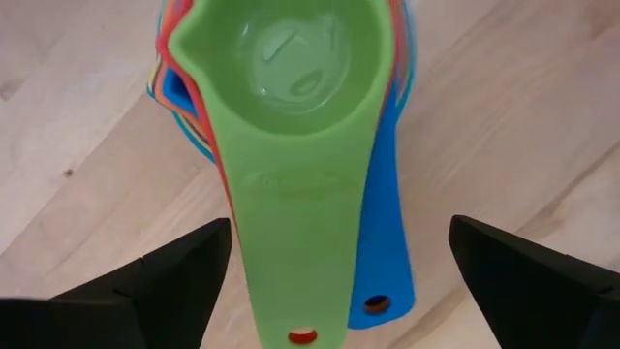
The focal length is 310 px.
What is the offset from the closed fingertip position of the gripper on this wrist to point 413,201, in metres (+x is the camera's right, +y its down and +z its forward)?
(0.042, -0.007, 0.053)

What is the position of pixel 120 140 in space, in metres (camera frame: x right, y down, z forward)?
(-0.098, -0.019, 0.159)

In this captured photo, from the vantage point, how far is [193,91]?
0.085m

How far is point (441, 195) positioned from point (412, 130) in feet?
0.122

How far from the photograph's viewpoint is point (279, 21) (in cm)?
9.2

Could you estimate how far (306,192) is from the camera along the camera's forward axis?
87 mm

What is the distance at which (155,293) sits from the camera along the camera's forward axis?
6.5 centimetres

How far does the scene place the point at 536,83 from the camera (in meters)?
0.155

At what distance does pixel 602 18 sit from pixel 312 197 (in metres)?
0.174

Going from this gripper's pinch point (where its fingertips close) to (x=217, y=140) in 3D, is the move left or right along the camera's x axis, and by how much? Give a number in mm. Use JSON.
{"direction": "left", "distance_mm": 36}

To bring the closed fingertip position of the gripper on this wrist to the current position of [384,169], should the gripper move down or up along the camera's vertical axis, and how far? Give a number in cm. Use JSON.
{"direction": "up", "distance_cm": 2.2}

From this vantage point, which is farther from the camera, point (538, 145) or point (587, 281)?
point (538, 145)

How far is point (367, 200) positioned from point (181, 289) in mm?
55

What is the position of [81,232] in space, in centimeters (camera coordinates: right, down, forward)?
(-12.3, 2.9, 16.5)

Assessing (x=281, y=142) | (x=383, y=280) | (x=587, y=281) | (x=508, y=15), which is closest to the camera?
(x=587, y=281)

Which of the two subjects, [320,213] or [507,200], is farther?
[507,200]

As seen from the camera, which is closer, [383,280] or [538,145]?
[383,280]

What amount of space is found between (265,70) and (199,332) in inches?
3.02

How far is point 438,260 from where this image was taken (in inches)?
6.56

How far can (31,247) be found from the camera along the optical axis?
16.6cm

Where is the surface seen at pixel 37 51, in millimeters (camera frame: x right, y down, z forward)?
(-136, -62, 153)

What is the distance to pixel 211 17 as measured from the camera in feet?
0.271

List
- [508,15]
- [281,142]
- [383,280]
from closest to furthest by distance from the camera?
[281,142] < [383,280] < [508,15]

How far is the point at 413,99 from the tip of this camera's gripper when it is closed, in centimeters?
8.4

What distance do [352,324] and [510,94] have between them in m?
0.134

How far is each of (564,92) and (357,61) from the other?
131mm

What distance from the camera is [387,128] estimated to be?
9.1 centimetres
